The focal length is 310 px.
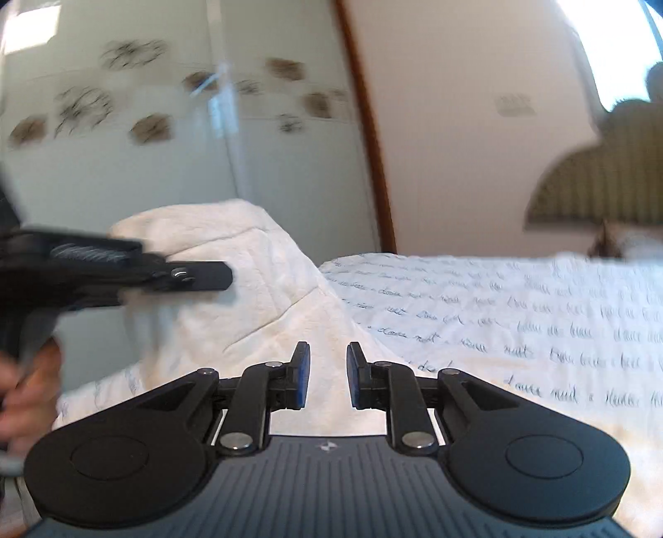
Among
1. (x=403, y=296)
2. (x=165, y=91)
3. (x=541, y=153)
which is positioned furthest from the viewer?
(x=541, y=153)

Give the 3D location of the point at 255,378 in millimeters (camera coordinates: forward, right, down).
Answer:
(86, -21, 29)

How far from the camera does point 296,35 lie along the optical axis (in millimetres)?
1098

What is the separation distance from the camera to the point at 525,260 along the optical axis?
0.594m

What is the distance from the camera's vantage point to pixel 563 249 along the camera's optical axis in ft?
3.633

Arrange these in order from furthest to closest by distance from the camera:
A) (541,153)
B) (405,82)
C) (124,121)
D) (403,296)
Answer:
(405,82) → (541,153) → (124,121) → (403,296)

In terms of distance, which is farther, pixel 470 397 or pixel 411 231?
pixel 411 231

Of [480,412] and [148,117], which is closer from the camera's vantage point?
[480,412]

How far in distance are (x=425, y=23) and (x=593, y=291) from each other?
148.9cm

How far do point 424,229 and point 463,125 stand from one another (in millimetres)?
588

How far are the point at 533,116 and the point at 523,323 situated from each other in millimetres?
1185

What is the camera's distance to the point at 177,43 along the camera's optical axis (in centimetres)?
69.4

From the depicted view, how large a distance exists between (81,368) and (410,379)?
87.1 centimetres

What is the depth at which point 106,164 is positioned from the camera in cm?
61.3

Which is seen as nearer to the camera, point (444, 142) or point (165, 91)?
point (165, 91)

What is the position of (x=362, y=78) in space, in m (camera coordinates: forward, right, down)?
(1.419, 0.180, -1.092)

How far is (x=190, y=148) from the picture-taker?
0.807 metres

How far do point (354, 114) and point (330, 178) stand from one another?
0.452m

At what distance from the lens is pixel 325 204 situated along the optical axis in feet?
4.348

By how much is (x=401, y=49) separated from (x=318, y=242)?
3.649 feet

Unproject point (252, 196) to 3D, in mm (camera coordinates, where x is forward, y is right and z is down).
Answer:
(1012, -260, -285)

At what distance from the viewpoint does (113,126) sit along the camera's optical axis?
607 mm

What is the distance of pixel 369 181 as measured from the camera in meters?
1.583
